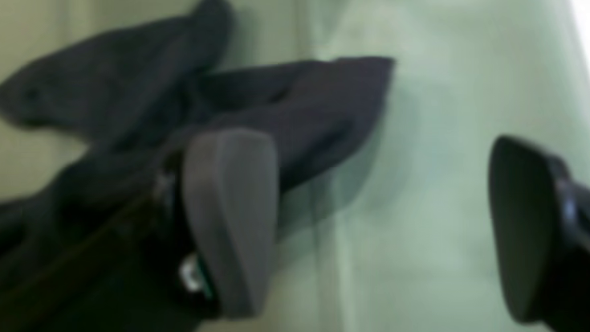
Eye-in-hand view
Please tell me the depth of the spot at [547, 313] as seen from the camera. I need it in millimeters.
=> approx. 74 mm
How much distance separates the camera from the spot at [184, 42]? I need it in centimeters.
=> approx. 27.7 cm
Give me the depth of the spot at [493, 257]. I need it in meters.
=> approx. 0.216 m
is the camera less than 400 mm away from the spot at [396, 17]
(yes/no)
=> yes
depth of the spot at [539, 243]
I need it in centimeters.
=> approx. 7.2 cm
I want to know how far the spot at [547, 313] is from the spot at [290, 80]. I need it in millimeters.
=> approx. 197 mm
